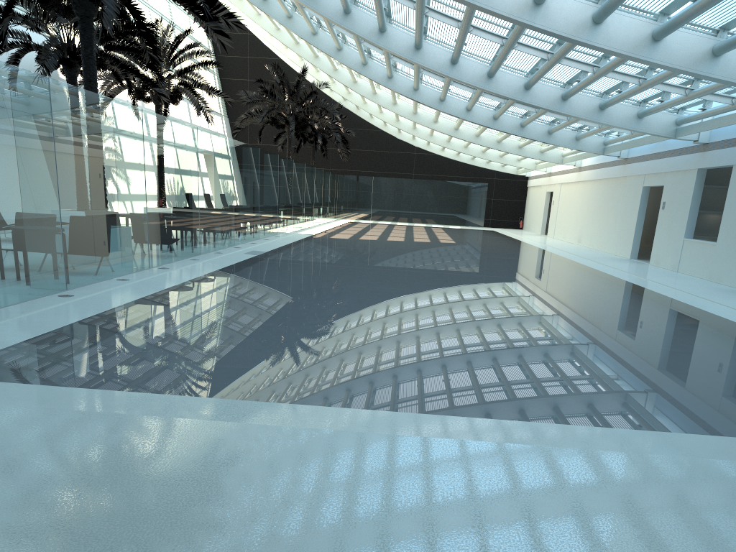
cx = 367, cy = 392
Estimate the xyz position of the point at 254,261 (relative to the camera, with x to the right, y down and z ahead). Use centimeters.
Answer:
(-248, -286, 1372)

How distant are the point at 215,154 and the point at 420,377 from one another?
11175 mm

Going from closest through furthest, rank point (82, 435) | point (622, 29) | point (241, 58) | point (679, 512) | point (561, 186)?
point (679, 512)
point (82, 435)
point (622, 29)
point (561, 186)
point (241, 58)

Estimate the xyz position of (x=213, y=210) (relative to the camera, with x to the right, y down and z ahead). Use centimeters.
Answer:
(-362, -427, 1471)

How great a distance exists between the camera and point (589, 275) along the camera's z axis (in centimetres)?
1504

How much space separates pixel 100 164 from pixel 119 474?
7.53 metres

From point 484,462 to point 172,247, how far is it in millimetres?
10249

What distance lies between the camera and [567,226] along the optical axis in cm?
2897

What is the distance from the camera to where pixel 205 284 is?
397 inches

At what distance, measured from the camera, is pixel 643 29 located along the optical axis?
31.7 ft

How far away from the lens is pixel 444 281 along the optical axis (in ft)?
40.5

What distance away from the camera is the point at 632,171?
20.8 metres

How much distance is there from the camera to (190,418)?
4181 mm

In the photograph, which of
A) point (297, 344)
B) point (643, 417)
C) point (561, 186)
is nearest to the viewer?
point (643, 417)

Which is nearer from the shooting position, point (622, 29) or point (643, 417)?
point (643, 417)

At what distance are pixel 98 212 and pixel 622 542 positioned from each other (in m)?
8.87

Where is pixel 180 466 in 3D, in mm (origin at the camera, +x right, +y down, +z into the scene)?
(-1022, 401, 3422)

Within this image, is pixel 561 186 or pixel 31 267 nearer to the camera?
pixel 31 267

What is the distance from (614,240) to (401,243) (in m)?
7.56

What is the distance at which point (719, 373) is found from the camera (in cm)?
635

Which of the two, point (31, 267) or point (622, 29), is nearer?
point (31, 267)

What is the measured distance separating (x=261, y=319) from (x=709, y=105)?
40.2ft

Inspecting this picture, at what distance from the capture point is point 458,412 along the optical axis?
15.4ft
